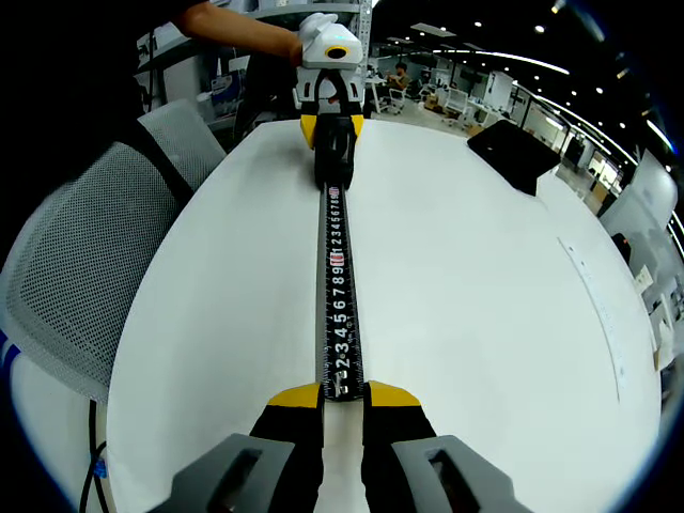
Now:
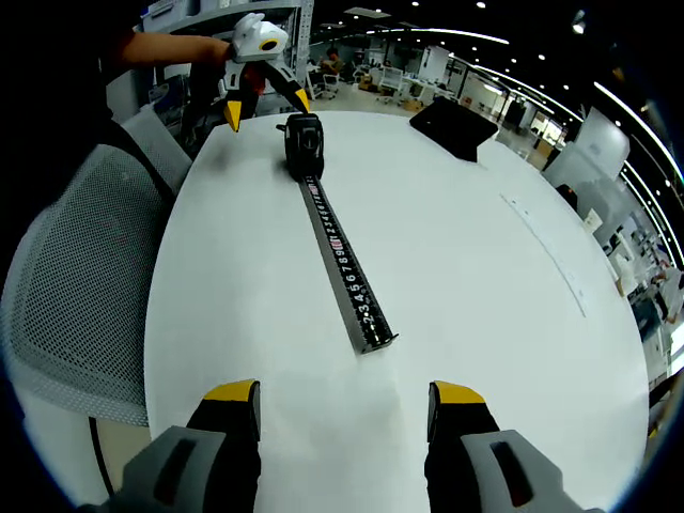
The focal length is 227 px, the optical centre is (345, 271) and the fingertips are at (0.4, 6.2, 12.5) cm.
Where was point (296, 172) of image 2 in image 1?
[320, 177]
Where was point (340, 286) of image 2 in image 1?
[322, 313]
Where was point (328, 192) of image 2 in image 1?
[351, 203]
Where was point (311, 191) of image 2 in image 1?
[329, 195]
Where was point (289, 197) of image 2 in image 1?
[304, 202]
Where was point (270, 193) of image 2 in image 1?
[289, 198]
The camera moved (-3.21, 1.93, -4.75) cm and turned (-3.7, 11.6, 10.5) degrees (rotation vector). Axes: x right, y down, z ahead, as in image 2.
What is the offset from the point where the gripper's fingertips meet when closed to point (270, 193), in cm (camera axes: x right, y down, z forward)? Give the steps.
Match in image 1: (289, 198)
Lens distortion: small
Corrected for the turn = (289, 198) rotated by (3.7, -11.6, -10.5) degrees = (220, 192)
Disparity in x = 220 - 270 = -50 px
Pixels from centre = 220 - 345 = -125 px
Depth = (focal length * move right - pixels from centre * move ahead) / disparity = (227 * (-3.21) - (-125) * (-4.75)) / (-50) = (-728.67 - 593.75) / (-50) = -1322.42 / (-50) = 26.4 cm
Right of the camera ~ -9.4 cm
Down from the camera ~ -9.8 cm
From the fingertips = (right, down, depth) - fingertips = (-9.4, -9.8, 26.4) - (0.4, 6.2, 12.5) = (-9.8, -16.0, 13.9) cm
Is that point where the fingertips would close? no
